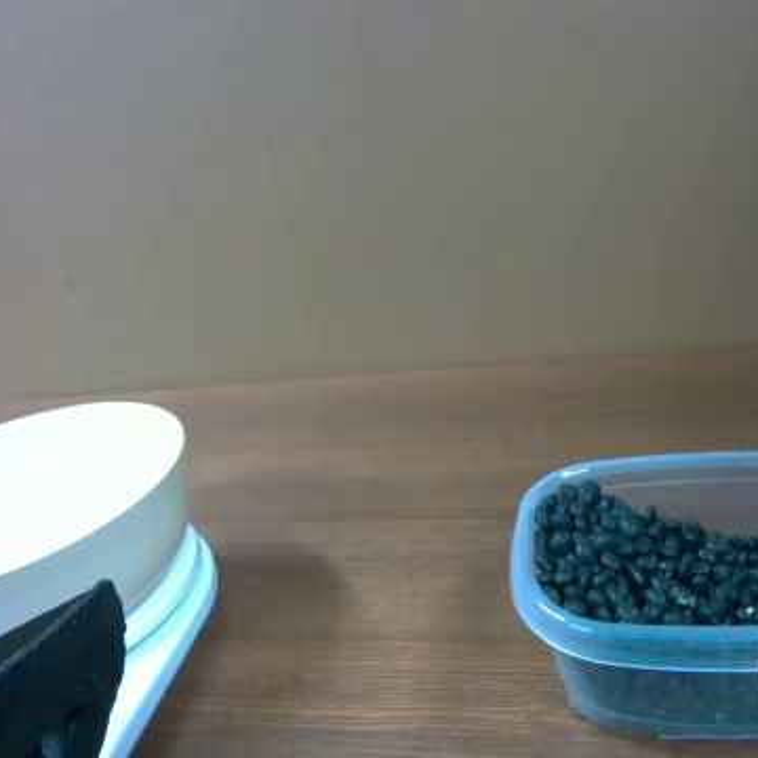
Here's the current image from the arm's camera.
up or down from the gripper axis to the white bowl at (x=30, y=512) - down
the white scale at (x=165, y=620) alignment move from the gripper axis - 0.147 m left, 0.181 m down
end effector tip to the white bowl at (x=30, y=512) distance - 0.398 m
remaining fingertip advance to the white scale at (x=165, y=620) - 0.186 m
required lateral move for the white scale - left
